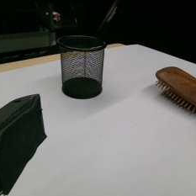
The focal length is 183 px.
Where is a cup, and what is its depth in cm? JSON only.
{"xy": [81, 66], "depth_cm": 32.0}
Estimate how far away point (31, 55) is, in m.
2.04
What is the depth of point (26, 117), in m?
0.08
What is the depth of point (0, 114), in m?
0.07
